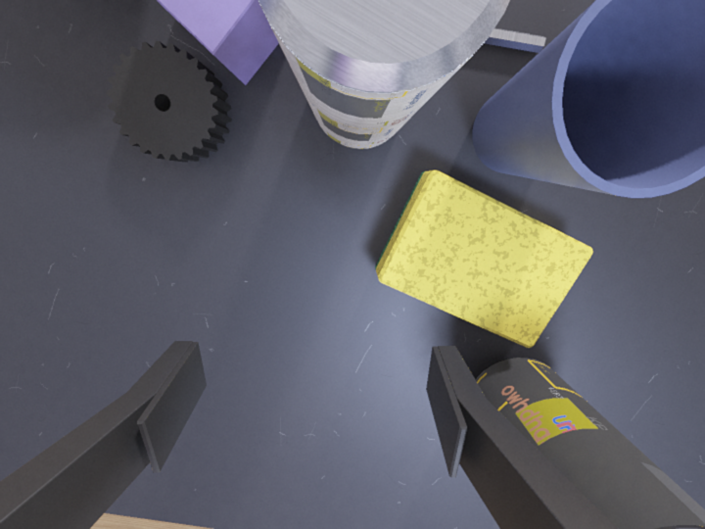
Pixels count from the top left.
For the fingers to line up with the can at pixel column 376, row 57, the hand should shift 1.6cm to the right.
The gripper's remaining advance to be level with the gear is 10.0cm.
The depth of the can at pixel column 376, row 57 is 6.4cm.
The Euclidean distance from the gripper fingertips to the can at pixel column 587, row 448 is 13.1cm.
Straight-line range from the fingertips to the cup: 17.1cm.
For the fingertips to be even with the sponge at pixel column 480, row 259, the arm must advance 8.5cm.
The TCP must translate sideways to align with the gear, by 8.9cm to the left.
